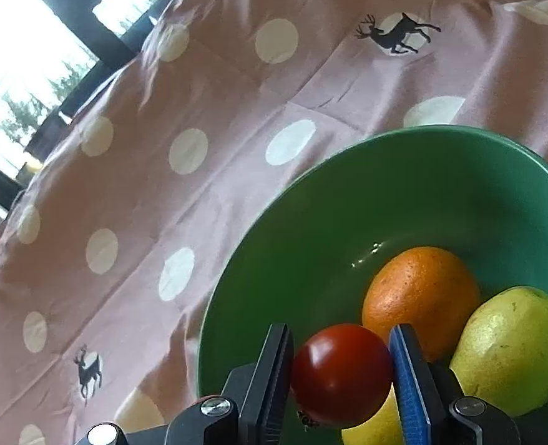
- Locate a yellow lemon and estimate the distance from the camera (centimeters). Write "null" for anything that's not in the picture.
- (377, 439), 13.5 cm
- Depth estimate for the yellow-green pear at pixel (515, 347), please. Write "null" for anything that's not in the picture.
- In camera coordinates, the yellow-green pear at pixel (515, 347) has a depth of 11.6 cm.
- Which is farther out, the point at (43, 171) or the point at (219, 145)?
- Of the point at (43, 171) and the point at (219, 145), the camera is farther from the point at (43, 171).
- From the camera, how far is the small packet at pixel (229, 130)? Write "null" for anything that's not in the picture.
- null
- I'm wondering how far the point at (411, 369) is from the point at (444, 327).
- The distance separating the point at (444, 327) and the point at (411, 369) is roughly 7.6 cm.
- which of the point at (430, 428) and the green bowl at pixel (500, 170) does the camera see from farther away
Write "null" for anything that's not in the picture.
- Of the point at (430, 428) and the green bowl at pixel (500, 170), the camera is farther from the green bowl at pixel (500, 170).
